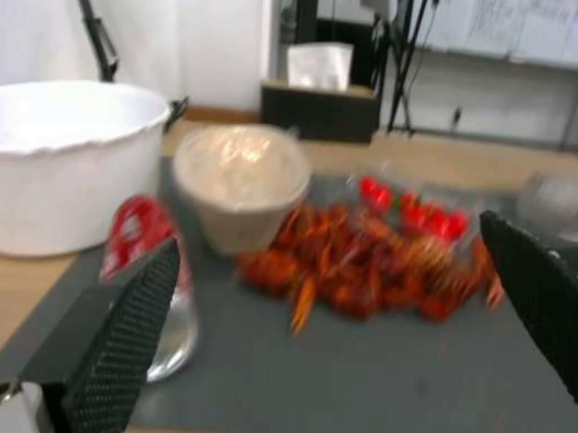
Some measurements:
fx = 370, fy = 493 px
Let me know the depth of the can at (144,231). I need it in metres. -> ~0.309 metres
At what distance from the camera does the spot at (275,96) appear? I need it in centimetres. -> ~68.8 centimetres
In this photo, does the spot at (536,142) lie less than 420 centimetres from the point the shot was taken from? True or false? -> true
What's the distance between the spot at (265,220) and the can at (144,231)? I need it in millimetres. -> ~108 millimetres
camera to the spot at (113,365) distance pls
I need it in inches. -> ~3.2 inches
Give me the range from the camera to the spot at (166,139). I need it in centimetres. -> ~65.7 centimetres
